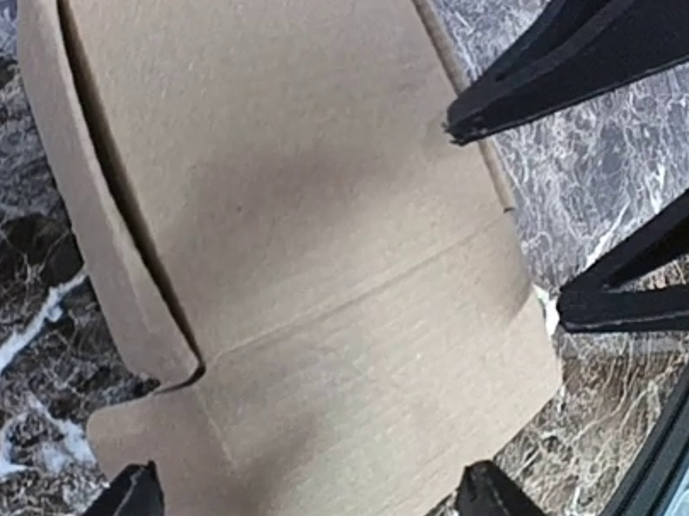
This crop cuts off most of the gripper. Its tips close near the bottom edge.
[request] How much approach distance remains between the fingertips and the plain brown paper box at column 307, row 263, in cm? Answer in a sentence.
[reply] The along-axis distance from the fingertips to the plain brown paper box at column 307, row 263 works out to 4.9 centimeters.
